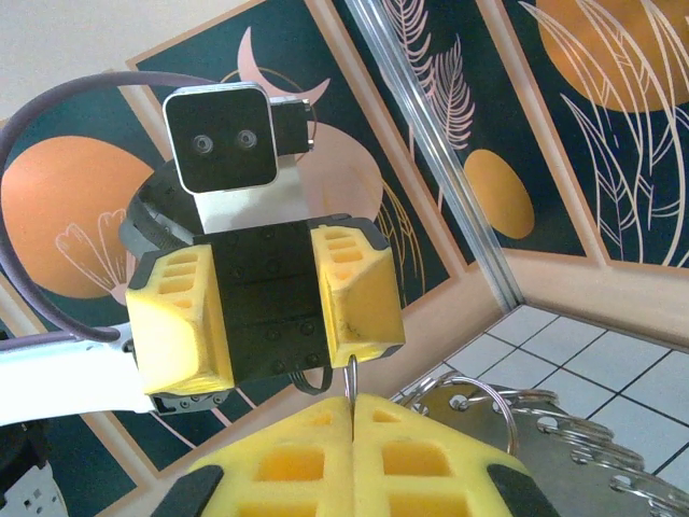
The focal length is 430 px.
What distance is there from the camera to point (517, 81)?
1.864 ft

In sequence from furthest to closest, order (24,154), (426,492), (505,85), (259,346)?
(24,154) → (505,85) → (259,346) → (426,492)

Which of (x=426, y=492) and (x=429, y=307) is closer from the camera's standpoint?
(x=426, y=492)

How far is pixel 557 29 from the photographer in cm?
47.5

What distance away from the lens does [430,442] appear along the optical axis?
7.0 centimetres

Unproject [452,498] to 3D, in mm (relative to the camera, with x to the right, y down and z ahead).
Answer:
(15, 32, 57)

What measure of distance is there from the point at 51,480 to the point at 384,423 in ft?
1.575

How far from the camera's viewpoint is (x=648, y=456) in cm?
44.5

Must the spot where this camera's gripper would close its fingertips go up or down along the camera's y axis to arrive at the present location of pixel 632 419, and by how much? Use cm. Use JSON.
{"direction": "down", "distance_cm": 14.8}

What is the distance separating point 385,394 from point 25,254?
26.64 inches

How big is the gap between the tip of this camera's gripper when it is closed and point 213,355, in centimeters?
5.5

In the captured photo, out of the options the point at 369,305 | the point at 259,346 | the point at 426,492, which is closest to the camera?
the point at 426,492

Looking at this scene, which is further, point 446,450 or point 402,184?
point 402,184

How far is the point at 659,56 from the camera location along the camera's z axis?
40.0 centimetres

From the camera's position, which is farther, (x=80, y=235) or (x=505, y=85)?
(x=80, y=235)

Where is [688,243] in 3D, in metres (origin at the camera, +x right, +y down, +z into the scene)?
(0.393, -0.022, 0.480)

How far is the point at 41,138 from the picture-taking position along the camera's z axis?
2.162ft

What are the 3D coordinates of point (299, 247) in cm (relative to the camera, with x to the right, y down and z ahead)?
(-2.0, -0.7, 19.2)

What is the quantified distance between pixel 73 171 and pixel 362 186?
0.486 meters

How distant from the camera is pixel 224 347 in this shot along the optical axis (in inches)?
6.50

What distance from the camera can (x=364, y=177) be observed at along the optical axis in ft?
2.637

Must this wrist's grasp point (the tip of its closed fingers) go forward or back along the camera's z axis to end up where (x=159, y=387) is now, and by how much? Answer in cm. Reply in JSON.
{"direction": "forward", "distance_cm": 3.3}

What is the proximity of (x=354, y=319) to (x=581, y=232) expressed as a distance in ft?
1.999

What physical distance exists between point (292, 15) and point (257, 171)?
2.224ft

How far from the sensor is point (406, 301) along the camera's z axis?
0.849 meters

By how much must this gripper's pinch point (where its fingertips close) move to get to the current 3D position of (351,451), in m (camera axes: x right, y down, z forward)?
(-0.001, -0.005, -0.026)

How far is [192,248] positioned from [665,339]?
0.672 meters
